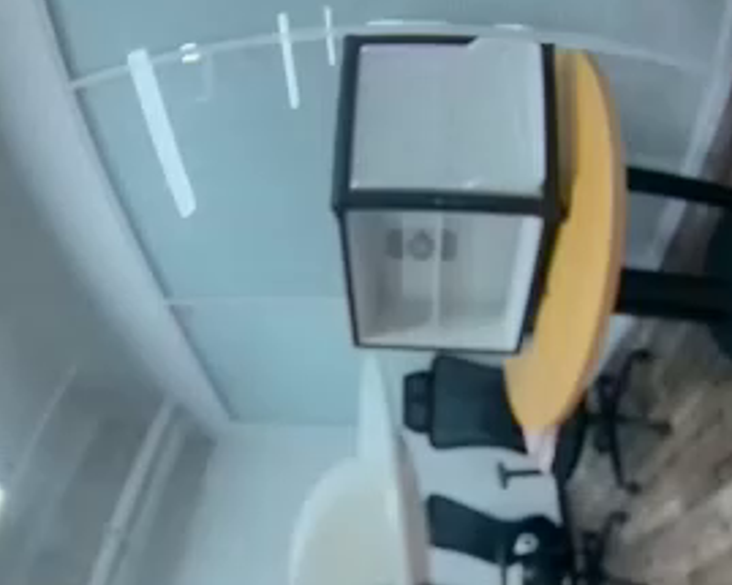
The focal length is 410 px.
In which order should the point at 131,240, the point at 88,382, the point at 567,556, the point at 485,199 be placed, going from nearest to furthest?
the point at 485,199, the point at 567,556, the point at 131,240, the point at 88,382

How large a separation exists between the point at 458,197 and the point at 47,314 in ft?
8.336

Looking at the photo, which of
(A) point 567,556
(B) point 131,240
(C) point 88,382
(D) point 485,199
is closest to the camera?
(D) point 485,199

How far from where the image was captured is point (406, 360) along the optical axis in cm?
206.3

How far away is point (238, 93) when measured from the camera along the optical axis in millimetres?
1377

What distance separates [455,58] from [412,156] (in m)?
0.239

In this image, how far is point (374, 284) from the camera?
1.148m

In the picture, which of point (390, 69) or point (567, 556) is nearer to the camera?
point (390, 69)

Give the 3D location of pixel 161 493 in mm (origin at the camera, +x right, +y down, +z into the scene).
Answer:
(-1315, 1192, 2228)

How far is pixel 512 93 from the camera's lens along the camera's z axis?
2.580 feet

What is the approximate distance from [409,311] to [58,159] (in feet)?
5.397

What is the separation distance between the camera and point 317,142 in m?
1.450

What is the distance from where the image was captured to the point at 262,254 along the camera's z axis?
178.5cm

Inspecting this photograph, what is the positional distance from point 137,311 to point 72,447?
115.9 centimetres

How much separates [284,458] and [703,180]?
2.558 meters

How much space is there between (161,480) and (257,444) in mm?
663

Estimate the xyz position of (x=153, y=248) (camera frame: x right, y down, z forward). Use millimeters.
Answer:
(-980, -230, 1854)

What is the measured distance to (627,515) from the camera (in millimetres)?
1424

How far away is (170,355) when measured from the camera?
2308 mm

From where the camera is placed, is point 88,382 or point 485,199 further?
point 88,382

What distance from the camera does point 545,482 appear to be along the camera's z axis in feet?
7.033

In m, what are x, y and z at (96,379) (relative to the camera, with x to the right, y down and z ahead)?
(-1.874, 0.516, 2.556)

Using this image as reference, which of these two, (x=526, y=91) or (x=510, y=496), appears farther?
(x=510, y=496)
